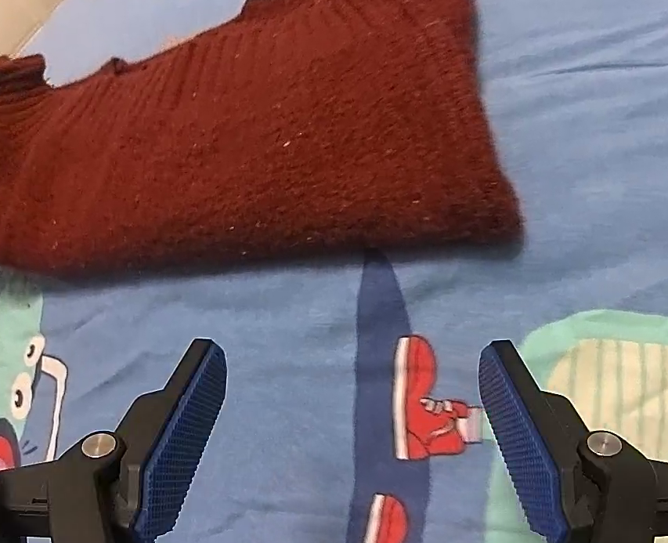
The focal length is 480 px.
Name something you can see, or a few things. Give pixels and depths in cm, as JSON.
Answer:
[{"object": "blue bed cover", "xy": [640, 12], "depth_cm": 22.8}, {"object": "dark red knitted sweater", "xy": [240, 146], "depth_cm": 23.4}]

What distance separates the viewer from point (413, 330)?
0.617 ft

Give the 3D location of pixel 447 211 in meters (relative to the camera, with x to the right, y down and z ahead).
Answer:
(0.044, -0.023, 0.182)

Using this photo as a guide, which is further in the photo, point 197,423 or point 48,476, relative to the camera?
point 197,423

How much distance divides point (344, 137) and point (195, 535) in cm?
18.7

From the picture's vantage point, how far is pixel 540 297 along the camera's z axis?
0.174m

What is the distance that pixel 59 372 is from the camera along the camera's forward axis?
0.829 ft

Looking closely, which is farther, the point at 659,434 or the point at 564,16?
the point at 564,16

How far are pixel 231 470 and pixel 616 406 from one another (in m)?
0.149

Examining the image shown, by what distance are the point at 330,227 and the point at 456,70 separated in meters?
0.093

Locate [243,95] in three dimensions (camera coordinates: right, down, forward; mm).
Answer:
(-52, -98, 257)

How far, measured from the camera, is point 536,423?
80mm

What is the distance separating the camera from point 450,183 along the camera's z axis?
0.600ft

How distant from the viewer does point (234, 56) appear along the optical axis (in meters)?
0.291

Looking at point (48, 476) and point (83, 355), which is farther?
point (83, 355)

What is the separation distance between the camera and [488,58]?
0.252m

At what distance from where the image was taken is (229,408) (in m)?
0.200
